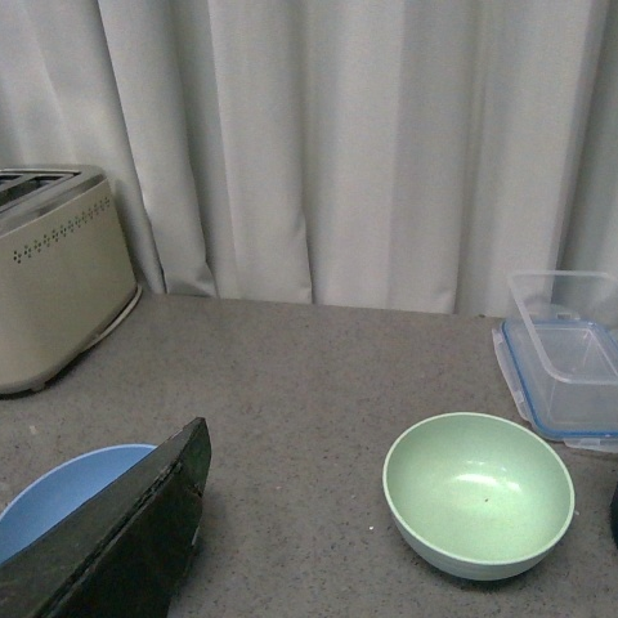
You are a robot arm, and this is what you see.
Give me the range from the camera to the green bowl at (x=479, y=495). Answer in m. 0.41 metres
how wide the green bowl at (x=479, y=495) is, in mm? 133 millimetres
